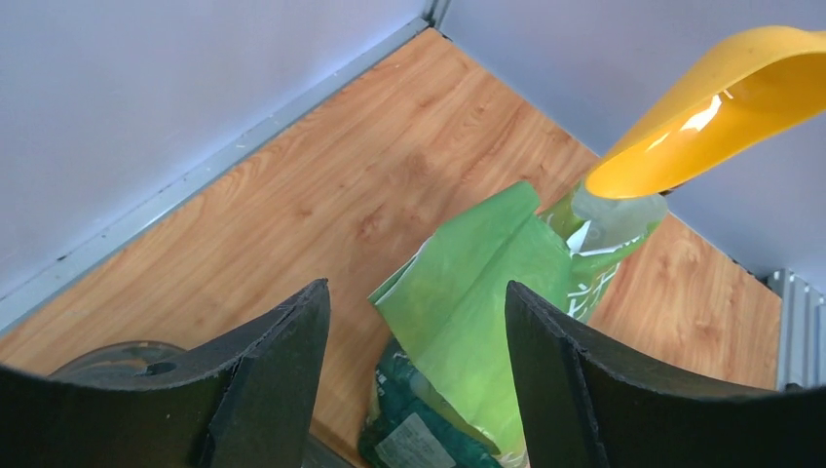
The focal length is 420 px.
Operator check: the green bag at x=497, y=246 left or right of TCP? right
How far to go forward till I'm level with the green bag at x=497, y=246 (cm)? around 5.2 cm
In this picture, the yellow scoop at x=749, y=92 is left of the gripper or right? right
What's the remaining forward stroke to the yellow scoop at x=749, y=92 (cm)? around 10.4 cm
